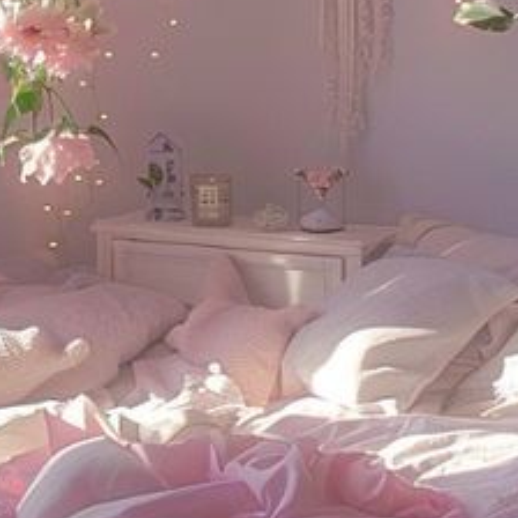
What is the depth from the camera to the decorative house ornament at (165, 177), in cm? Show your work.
Edges: (159, 133), (165, 221)
Real span across the view ≈ 21.9 cm
Span in pixels = √((165 - 159)² + (221 - 133)²) = 88 px
Focal length ≈ 1530 px
Distance = focal length · real span / span in pixels = 1530 · 21.9 / 88 = 380.8 cm
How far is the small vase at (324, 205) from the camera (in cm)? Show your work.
Edges: (322, 168), (322, 233)
Real span across the view ≈ 14.9 cm
Span in pixels = 233 - 168 = 65 px
Distance = focal length · real span / span in pixels = 1530 · 14.9 / 65 = 350.7 cm
